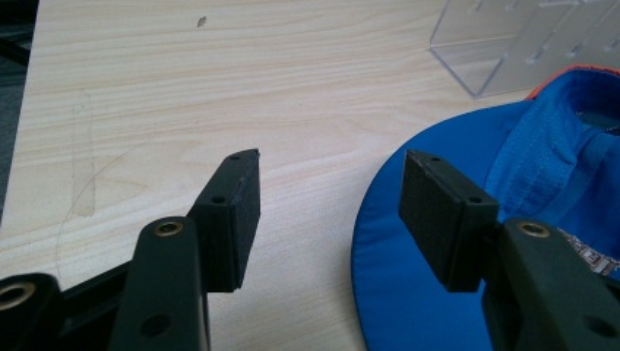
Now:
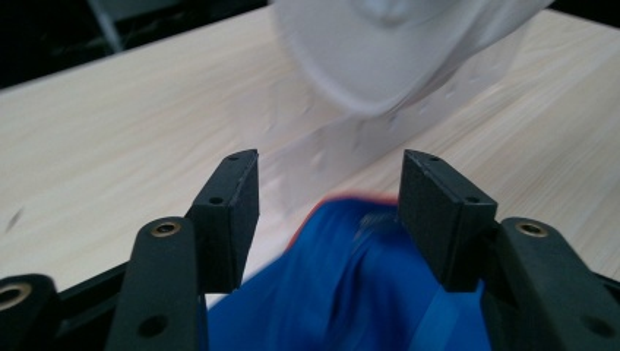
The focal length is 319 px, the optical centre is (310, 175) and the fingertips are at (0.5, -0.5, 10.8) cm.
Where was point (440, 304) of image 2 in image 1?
out of view
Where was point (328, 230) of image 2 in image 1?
[562, 105]
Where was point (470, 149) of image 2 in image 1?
out of view
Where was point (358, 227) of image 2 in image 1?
[577, 117]
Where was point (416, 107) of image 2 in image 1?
out of view
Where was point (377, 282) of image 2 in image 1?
[609, 165]
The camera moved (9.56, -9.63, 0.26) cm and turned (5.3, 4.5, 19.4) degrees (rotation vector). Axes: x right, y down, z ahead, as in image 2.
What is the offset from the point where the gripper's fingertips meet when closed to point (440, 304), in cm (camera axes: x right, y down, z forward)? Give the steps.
Match in image 1: out of view, so can't triangulate
Depth ~ 15.5 cm
Right of the camera = (x - centre x) * depth / focal length = (440 - 310) * 15.5 / 319 = 6.3 cm
Down from the camera = (y - centre y) * depth / focal length = (304 - 175) * 15.5 / 319 = 6.3 cm
Offset = (right, down, depth) - fingertips = (6.3, 6.3, 15.5) - (0.5, -0.5, 10.8) = (5.8, 6.8, 4.7) cm
Between the fingers? no
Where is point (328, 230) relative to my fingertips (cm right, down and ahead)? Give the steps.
Match in image 1: (562, 105)
Lens distortion: small
Without the rotation = (562, 105) rotated by (-5.3, -4.5, -19.4) degrees = (489, 69)
Parallax in x = 489 - 328 = 161 px
Pixels from centre = 489 - 310 = 179 px
Depth = (focal length * move right - pixels from centre * move ahead) / parallax = (319 * 9.56 - 179 * 0.26) / 161 = (3049.64 - 46.54) / 161 = 3003.1 / 161 = 18.7 cm
Right of the camera = (x - centre x) * depth / focal length = (328 - 310) * 18.7 / 319 = 1.1 cm
Down from the camera = (y - centre y) * depth / focal length = (230 - 175) * 18.7 / 319 = 3.2 cm
Offset = (right, down, depth) - fingertips = (1.1, 3.2, 18.7) - (0.5, -0.5, 10.8) = (0.6, 3.7, 7.9) cm
Between the fingers? no
